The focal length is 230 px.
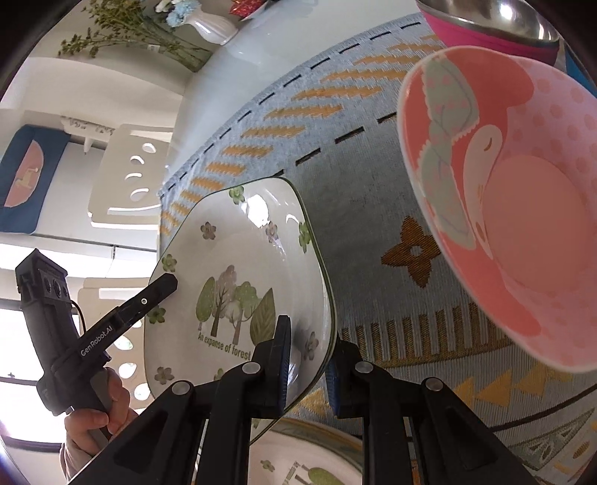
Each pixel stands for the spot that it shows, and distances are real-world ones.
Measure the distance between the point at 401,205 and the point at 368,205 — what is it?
0.075 feet

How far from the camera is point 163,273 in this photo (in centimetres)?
18.9

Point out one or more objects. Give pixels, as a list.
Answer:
- steel-lined bowl [489,18]
- pink bowl [522,208]

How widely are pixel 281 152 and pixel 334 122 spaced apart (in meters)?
0.06

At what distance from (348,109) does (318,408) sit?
0.797ft

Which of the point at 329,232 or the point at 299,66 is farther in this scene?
the point at 299,66

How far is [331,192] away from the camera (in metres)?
0.16

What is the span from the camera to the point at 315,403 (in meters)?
0.15

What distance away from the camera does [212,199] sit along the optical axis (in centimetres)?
17.0

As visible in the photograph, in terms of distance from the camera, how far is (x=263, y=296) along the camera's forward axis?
0.14 metres

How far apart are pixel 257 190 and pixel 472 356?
0.17 meters

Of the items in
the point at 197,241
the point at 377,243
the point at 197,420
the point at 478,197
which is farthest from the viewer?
the point at 197,241

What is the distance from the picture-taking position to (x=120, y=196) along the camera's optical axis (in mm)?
442

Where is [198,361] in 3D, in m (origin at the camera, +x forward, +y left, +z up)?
(0.163, 0.085, -0.083)

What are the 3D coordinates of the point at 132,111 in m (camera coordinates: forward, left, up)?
(0.451, 0.531, 0.472)

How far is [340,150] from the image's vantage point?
16.2 centimetres

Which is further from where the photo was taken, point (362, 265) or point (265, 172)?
point (265, 172)

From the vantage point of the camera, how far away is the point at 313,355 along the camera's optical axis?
0.10 metres
